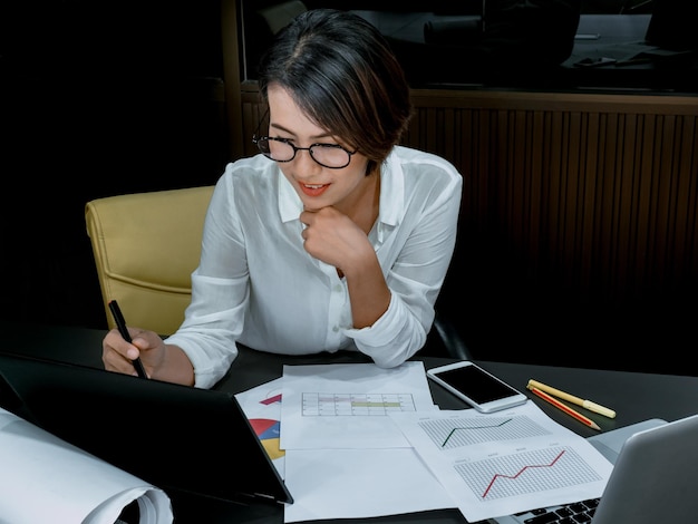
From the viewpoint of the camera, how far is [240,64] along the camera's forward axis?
327cm

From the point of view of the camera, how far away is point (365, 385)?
140cm

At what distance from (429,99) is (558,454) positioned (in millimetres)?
2132

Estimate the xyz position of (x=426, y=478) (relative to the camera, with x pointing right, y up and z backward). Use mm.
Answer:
(103, -288, -1123)

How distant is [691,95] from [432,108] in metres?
0.90

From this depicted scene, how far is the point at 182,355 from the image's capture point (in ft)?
4.62

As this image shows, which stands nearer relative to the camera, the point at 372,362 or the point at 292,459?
the point at 292,459

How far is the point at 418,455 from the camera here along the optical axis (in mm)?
1176

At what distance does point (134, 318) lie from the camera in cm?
188

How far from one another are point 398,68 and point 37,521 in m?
0.90

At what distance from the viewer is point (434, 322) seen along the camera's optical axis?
5.87 feet

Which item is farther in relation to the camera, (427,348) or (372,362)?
(427,348)

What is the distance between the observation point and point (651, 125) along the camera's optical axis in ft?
9.73

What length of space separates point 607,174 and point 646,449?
7.89 feet

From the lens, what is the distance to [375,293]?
1.47 meters

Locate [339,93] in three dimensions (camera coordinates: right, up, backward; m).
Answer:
(-0.01, 0.26, -1.33)

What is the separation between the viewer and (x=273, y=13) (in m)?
3.29

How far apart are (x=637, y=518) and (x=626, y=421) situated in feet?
1.54

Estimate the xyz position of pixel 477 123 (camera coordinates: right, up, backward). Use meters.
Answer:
(0.47, 0.51, -3.11)

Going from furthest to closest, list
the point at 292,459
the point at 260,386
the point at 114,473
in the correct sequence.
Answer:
the point at 260,386 > the point at 292,459 > the point at 114,473

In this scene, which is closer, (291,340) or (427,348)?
(291,340)

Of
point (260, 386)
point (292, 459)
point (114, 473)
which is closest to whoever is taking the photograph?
point (114, 473)

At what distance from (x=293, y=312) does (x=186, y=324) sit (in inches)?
8.2
